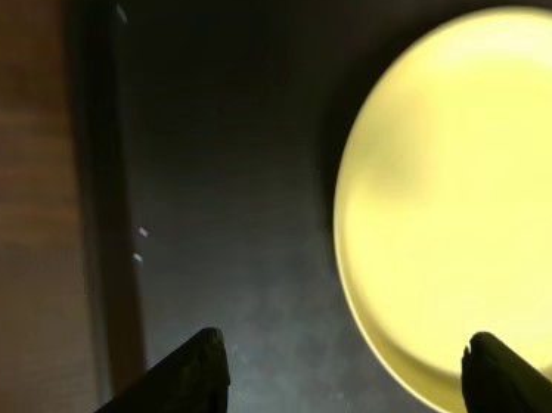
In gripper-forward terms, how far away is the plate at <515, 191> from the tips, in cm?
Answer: 13.6 cm
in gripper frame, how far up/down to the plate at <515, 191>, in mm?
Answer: down by 32 mm
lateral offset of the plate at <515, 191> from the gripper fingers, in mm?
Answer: right by 82 mm
